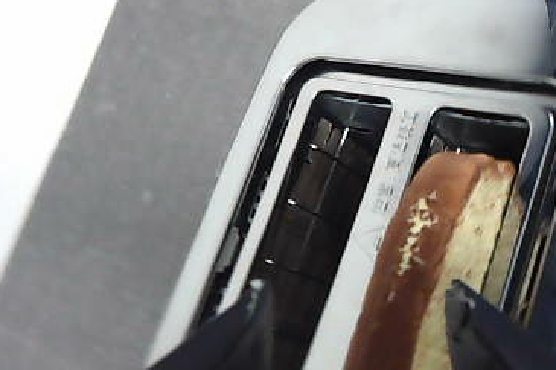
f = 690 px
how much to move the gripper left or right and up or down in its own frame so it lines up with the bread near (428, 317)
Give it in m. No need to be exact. 0.02m to the right; 0.03m down
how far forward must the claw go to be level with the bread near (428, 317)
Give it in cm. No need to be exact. 4cm
